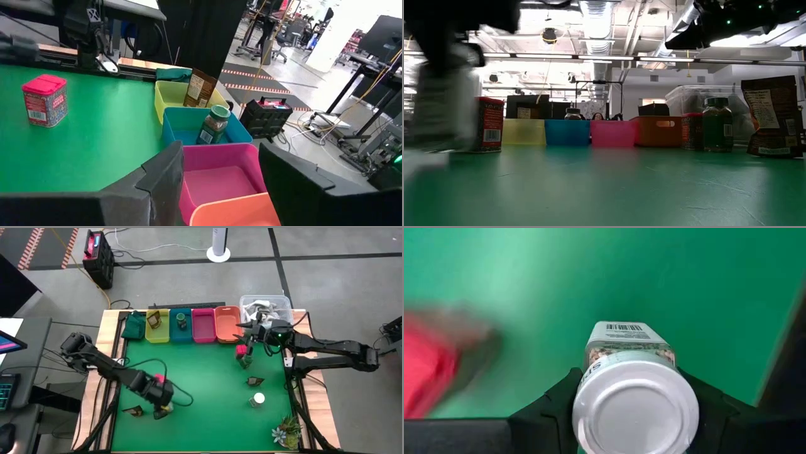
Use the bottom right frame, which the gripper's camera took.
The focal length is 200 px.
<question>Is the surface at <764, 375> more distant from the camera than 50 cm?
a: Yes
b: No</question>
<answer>b</answer>
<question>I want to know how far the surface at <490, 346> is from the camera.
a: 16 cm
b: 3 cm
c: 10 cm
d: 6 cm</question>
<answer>a</answer>
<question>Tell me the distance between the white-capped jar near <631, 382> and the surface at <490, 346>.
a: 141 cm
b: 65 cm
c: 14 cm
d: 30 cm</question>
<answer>c</answer>
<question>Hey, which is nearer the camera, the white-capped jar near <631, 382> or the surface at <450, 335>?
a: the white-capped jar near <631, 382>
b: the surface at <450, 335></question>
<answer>a</answer>
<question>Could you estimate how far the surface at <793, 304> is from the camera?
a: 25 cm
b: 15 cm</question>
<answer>a</answer>
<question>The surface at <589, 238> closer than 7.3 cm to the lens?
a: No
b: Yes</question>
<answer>a</answer>
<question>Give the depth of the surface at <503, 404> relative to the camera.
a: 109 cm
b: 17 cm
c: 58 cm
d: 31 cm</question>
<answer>b</answer>
